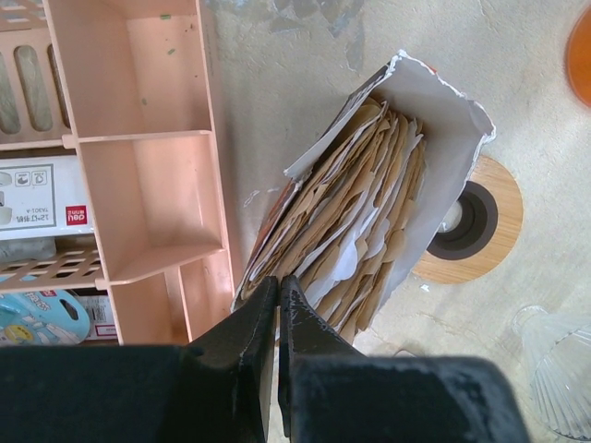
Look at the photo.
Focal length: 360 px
**Camera distance of the surface at (340, 159)?**
Somewhere near 16 centimeters.

**Of the surface at (367, 254) and the surface at (457, 266), which lies nearer to the camera?**
Closer: the surface at (367, 254)

**Is it the case that the surface at (343, 330) is closer to the camera than the surface at (523, 161)? Reply YES or NO.**
YES.

**camera to the surface at (479, 298) distance pls**
Roughly 31 centimeters.

**How far off is the surface at (150, 188) from whoever took this picture?**
Around 25 centimeters.

**how far between the surface at (523, 161) and the surface at (479, 298)**
About 12 centimeters apart.

